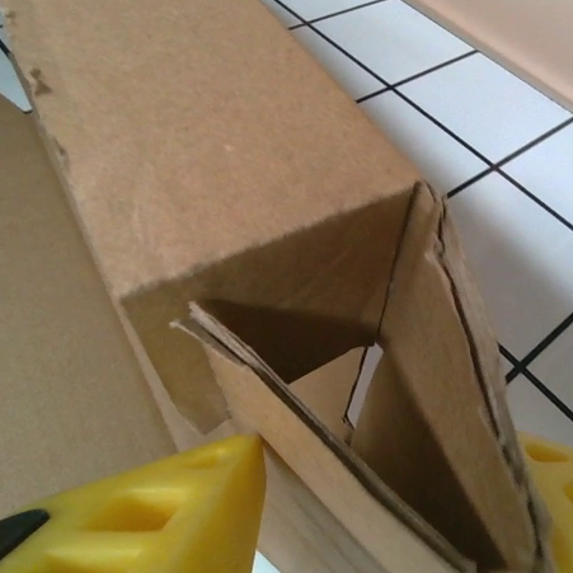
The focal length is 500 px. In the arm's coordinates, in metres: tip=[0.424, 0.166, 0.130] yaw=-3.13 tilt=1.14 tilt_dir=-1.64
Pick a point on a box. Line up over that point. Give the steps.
Box: at (269, 245)
Where the gripper would land: (322, 562)
Error right in the image ≈ -0.021 m
Error up in the image ≈ 0.017 m
Image right, in the arm's axes = (cos(yaw), sin(yaw)) = (cos(-3.13), sin(-3.13)) = (-1.000, -0.012)
Image up, in the arm's axes = (-sin(yaw), cos(yaw)) = (0.012, -1.000)
Move = error right × image right + error up × image up = -0.021 × (-1.000, -0.012) + 0.017 × (0.012, -1.000) = (0.021, -0.017) m
Goal = tip + move = (0.424, 0.166) + (0.021, -0.017) = (0.445, 0.149) m
Length of the move = √(0.021² + (-0.017)²) = 0.027 m
Lined up before moving (within 0.02 m)? 0.027 ≥ 0.02, so no
